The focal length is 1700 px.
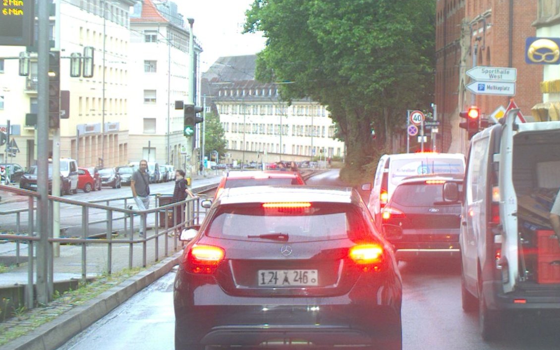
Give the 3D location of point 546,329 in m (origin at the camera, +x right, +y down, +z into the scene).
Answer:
(2.27, 1.31, 14.58)

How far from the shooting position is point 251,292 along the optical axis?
12576 millimetres

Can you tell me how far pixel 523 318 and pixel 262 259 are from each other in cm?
311

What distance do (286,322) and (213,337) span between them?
555 mm

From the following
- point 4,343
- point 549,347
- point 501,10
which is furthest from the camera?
point 501,10

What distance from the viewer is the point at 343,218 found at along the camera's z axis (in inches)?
496

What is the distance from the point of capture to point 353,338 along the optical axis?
1254 cm

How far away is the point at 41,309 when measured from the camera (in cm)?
1619

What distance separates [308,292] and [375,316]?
530 millimetres

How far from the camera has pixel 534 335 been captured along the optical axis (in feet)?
47.3

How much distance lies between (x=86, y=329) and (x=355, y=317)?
4013mm

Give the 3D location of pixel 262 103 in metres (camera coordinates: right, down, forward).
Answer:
(-0.13, -0.53, 12.58)

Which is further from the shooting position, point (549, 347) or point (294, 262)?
point (549, 347)

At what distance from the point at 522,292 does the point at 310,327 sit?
102 inches

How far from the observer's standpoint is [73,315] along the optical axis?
16.8 m

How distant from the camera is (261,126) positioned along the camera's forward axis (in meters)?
12.5

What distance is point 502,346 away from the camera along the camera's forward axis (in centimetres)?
1513

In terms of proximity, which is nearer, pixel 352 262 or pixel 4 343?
pixel 352 262

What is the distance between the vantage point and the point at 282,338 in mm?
12283

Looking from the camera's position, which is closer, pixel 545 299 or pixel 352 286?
pixel 352 286

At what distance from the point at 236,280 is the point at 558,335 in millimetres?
3372

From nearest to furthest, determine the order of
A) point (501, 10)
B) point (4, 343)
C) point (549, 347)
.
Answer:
point (4, 343), point (549, 347), point (501, 10)

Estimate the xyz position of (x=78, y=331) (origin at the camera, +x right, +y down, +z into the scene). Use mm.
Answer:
(-1836, 1419, 15403)
